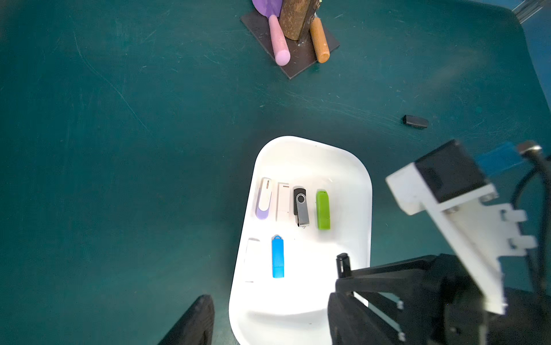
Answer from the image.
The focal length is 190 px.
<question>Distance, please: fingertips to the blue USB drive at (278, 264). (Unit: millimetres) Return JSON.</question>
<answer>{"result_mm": 192}</answer>
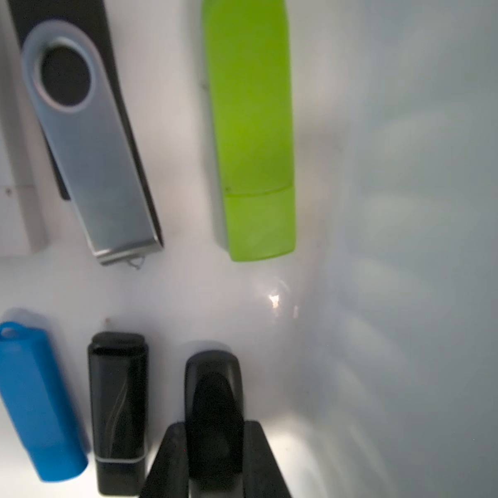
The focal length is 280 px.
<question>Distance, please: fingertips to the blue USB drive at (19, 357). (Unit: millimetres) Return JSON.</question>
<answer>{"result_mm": 66}</answer>
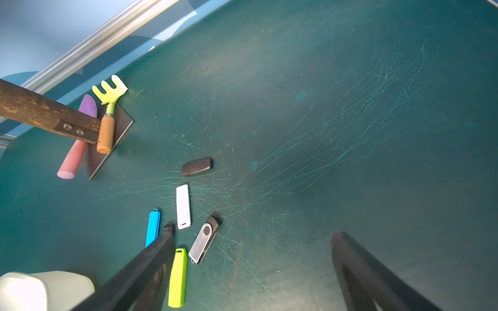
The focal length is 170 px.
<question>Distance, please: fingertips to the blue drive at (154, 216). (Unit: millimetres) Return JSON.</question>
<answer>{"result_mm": 238}</answer>
